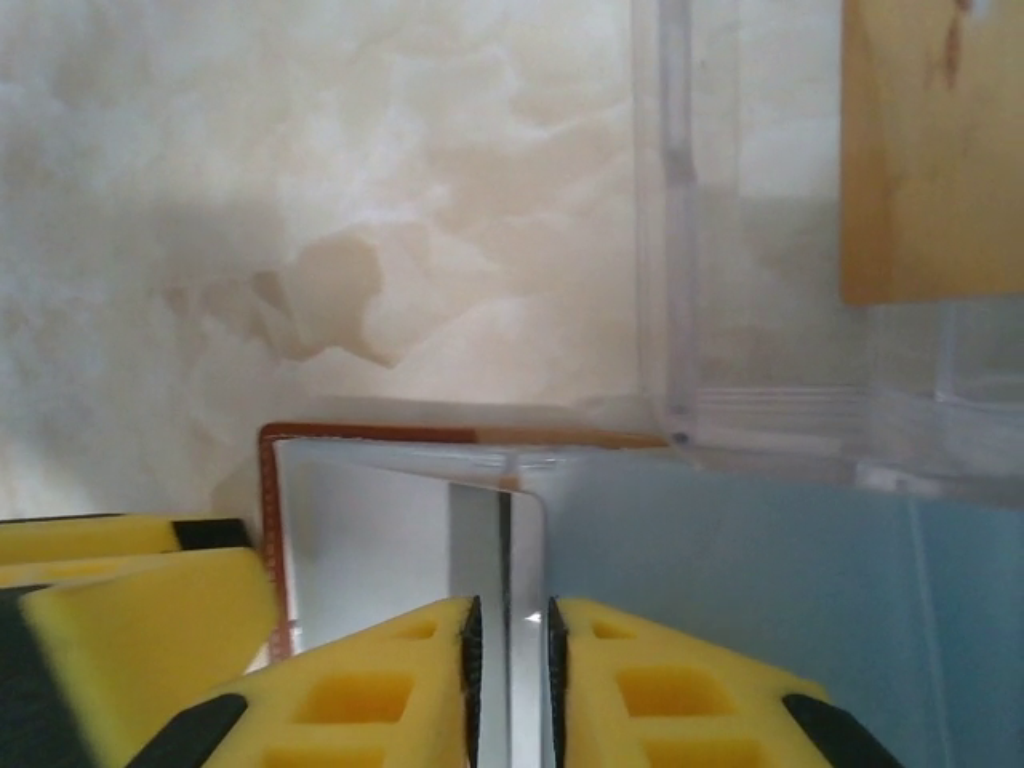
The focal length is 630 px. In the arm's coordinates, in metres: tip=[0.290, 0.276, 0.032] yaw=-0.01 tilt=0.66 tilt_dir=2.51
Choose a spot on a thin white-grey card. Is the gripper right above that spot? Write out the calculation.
Thin white-grey card: pixel (482, 530)
Going straight down, the gripper lands at: (558, 597)
Gap right in the image ≈ -0.015 m
Gap up in the image ≈ 0.009 m
Image right, in the arm's axes = (cos(yaw), sin(yaw)) = (cos(-0.01), sin(-0.01)) = (1.000, -0.010)
Image up, in the arm's axes = (-sin(yaw), cos(yaw)) = (0.010, 1.000)
Move = gap right × image right + gap up × image up = -0.015 × (1.000, -0.010) + 0.009 × (0.010, 1.000) = (-0.015, 0.009) m
Goal = tip + move = (0.290, 0.276) + (-0.015, 0.009) = (0.275, 0.285) m
Length of the move = √((-0.015)² + 0.009²) = 0.017 m
Lined up (within 0.02 m)? 0.017 < 0.02, so yes
